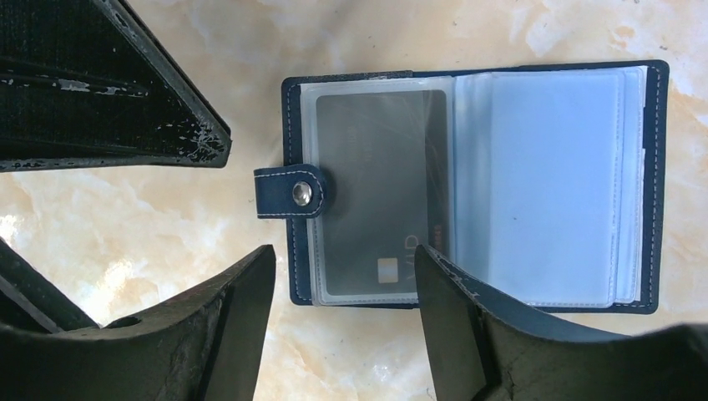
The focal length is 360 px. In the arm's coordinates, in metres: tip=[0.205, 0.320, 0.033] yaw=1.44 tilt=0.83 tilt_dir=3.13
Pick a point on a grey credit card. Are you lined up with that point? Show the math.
Grey credit card: pixel (381, 129)
Going straight down, the gripper lands at: (348, 247)
Gap right in the image ≈ 0.014 m
Gap up in the image ≈ 0.051 m
Image right, in the arm's axes = (cos(yaw), sin(yaw)) = (cos(1.44), sin(1.44)) = (0.130, 0.991)
Image up, in the arm's axes = (-sin(yaw), cos(yaw)) = (-0.991, 0.130)
Move = gap right × image right + gap up × image up = 0.014 × (0.130, 0.991) + 0.051 × (-0.991, 0.130) = (-0.049, 0.021) m
New position = tip + move = (0.205, 0.320) + (-0.049, 0.021) = (0.156, 0.341) m
Length of the move = √((-0.049)² + 0.021²) = 0.053 m
Lined up (within 0.02 m)? 0.053 ≥ 0.02, so no
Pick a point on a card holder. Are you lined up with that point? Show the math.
Card holder: pixel (529, 192)
Going straight down, the gripper lands at: (348, 247)
Gap right in the image ≈ 0.075 m
Gap up in the image ≈ 0.025 m
Image right, in the arm's axes = (cos(yaw), sin(yaw)) = (cos(1.44), sin(1.44)) = (0.130, 0.991)
Image up, in the arm's axes = (-sin(yaw), cos(yaw)) = (-0.991, 0.130)
Move = gap right × image right + gap up × image up = 0.075 × (0.130, 0.991) + 0.025 × (-0.991, 0.130) = (-0.015, 0.078) m
New position = tip + move = (0.205, 0.320) + (-0.015, 0.078) = (0.190, 0.398) m
Length of the move = √((-0.015)² + 0.078²) = 0.079 m
Lined up (within 0.02 m)? 0.079 ≥ 0.02, so no
